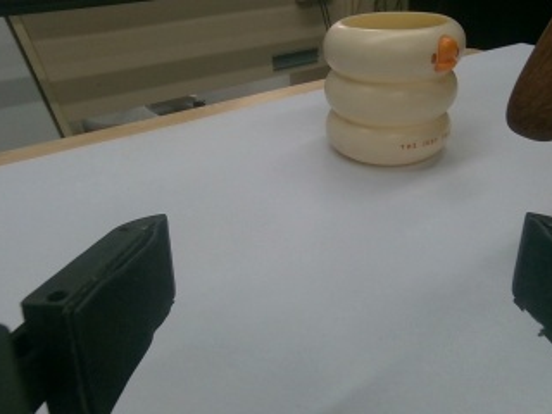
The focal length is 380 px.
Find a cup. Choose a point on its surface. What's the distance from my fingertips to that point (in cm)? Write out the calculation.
Where the fingertips would meet: at (334, 232), depth ~ 11.4 cm
Cup: at (392, 50), depth ~ 24.4 cm
Ahead = object depth - fingertip depth = 24.4 - 11.4 = 13.0 cm
Right of the fingertips ~ 4.9 cm
Down from the fingertips ~ -11.0 cm
Total distance = sqrt(ahead**2 + right**2 + down**2) = sqrt(13.0**2 + 4.9**2 + (-11.0)**2) = 17.7 cm
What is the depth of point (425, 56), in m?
0.242
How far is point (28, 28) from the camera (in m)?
1.073
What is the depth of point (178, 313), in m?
0.188
